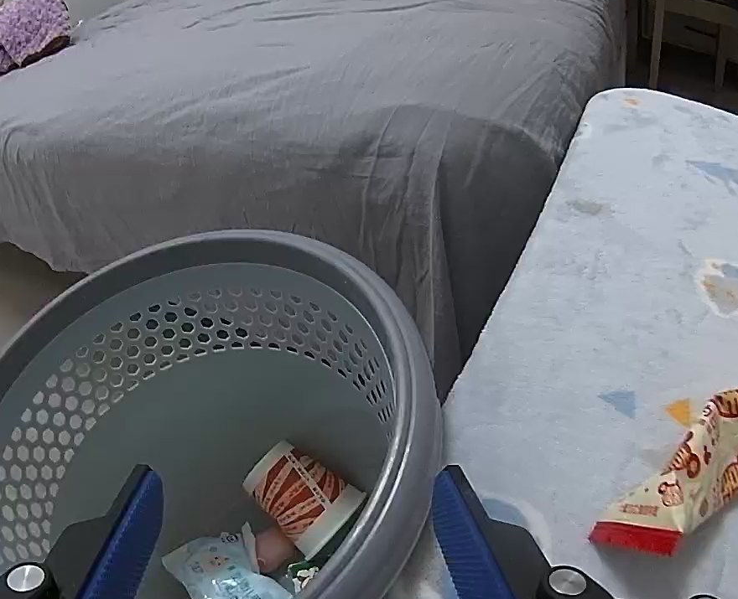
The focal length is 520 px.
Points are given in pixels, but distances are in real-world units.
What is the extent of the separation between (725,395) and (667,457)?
37mm

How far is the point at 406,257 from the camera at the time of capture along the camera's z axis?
0.38 m

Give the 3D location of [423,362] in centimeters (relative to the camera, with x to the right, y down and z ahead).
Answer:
(2.2, 2.5, 20.6)

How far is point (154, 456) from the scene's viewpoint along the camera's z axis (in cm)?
35.5

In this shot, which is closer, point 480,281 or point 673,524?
point 673,524

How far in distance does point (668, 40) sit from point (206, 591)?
2096 millimetres

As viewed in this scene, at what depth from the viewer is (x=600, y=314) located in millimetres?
243

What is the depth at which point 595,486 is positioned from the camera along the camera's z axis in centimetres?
18.0

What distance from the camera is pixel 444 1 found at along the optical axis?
612 mm

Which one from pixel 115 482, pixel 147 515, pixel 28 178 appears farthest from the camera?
pixel 28 178

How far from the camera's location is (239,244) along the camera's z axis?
294 millimetres

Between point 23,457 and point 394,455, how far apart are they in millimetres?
239

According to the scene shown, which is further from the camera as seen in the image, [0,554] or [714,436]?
[0,554]

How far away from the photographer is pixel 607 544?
16.2 centimetres

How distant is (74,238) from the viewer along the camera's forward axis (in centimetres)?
66.8

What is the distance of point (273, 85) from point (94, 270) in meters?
0.45

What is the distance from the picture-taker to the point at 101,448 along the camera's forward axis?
317 mm

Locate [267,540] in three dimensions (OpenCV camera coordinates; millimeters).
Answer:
(-80, 197, 383)

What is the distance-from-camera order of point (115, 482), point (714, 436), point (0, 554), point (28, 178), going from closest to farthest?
point (714, 436) < point (0, 554) < point (115, 482) < point (28, 178)

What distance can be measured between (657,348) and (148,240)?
0.54 metres

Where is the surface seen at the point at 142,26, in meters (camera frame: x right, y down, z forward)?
(-0.476, -0.631, 0.960)

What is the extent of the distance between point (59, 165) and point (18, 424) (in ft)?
1.51

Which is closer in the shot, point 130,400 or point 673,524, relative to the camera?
point 673,524
